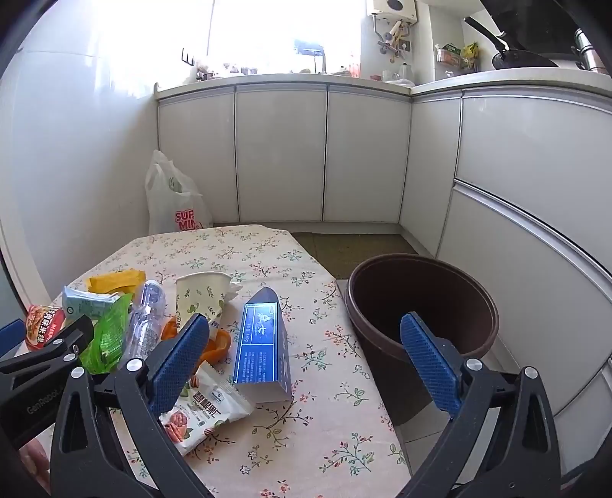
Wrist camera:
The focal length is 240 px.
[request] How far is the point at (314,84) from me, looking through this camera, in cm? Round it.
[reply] Approximately 84cm.
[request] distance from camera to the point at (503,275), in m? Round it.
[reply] 0.46m, roughly.
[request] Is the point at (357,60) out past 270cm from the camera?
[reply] no
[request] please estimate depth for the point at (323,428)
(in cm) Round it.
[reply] I'd estimate 18cm.
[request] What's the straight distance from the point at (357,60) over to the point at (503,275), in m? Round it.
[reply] Best guess: 1.55m.
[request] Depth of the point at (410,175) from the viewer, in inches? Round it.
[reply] Depth: 39in.
